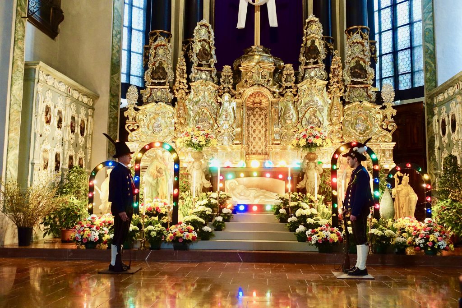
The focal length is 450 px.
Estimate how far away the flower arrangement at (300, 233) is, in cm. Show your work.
Edge pixels: (300, 225), (300, 242)
Actual size: about 38.4 cm
Apparent size = 242 - 225 = 17 px
Distance from the camera = focal length * actual size / apparent size = 450 * 38.4 / 17 = 1016.5 cm
